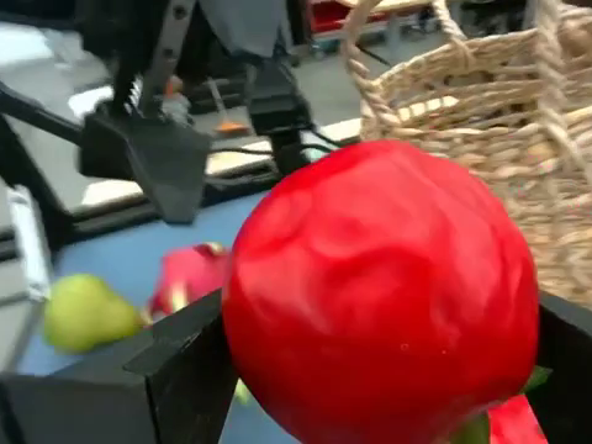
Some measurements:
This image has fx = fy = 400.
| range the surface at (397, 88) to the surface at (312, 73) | 139 inches |
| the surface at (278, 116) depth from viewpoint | 23 inches |
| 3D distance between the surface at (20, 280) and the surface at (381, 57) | 142 inches |
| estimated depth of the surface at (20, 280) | 23 inches |
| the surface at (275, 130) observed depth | 24 inches |
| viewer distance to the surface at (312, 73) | 146 inches |
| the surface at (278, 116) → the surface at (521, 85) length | 13 inches |
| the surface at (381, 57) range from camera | 142 inches |
